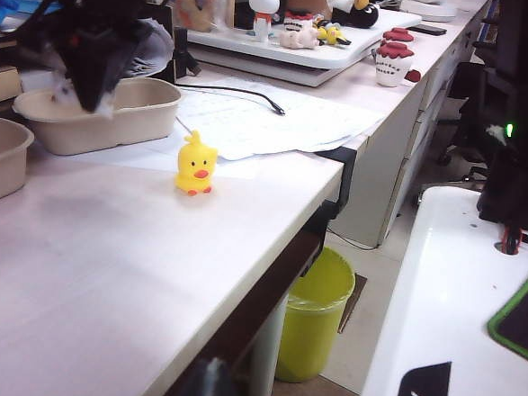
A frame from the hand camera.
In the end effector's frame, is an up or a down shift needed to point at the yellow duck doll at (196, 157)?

It's down in the gripper's frame.

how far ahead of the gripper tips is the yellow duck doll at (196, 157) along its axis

Around 0.300 meters to go.

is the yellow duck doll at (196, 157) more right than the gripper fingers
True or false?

False.

